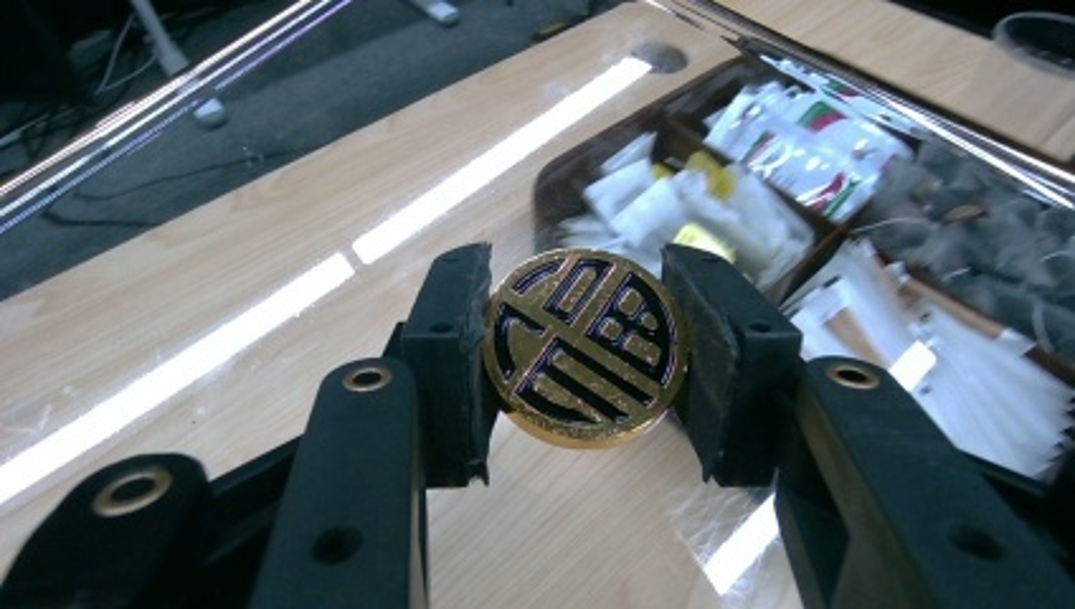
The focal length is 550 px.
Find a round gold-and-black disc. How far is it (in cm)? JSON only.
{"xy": [584, 348], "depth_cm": 9.4}
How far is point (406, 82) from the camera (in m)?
1.54
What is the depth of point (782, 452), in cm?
8.0
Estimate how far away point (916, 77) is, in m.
0.46
